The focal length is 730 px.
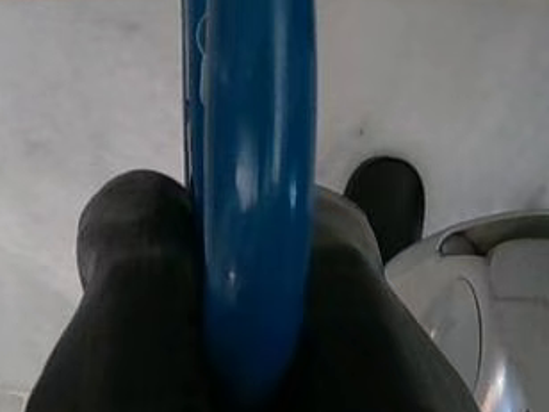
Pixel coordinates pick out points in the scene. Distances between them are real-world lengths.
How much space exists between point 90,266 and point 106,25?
586 millimetres

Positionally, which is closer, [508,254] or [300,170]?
[300,170]

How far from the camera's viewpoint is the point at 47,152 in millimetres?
645

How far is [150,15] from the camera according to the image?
62.6 cm

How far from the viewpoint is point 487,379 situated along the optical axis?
32.1 centimetres

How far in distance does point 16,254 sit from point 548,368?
0.521 metres

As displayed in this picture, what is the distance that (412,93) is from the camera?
64.6cm

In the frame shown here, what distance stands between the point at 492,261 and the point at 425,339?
0.258 m

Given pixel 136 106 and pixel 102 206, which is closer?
pixel 102 206

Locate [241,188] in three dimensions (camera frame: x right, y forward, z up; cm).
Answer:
(-0.3, 6.0, 0.1)

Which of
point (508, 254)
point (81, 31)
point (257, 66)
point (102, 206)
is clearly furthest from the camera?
point (81, 31)

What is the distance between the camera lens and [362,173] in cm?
64.5

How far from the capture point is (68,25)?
24.61 inches

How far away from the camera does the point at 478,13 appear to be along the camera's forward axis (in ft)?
2.088

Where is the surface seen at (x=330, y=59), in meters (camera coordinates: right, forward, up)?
(0.046, 0.639, 0.126)

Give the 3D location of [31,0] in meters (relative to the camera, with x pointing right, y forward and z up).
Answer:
(-0.216, 0.620, 0.183)

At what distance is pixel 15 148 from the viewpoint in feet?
2.111

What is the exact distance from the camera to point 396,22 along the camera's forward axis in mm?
635

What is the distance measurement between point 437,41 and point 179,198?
59.2cm

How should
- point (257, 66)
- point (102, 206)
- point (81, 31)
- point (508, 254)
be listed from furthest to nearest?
point (81, 31) → point (508, 254) → point (102, 206) → point (257, 66)

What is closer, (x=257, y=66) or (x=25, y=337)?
(x=257, y=66)
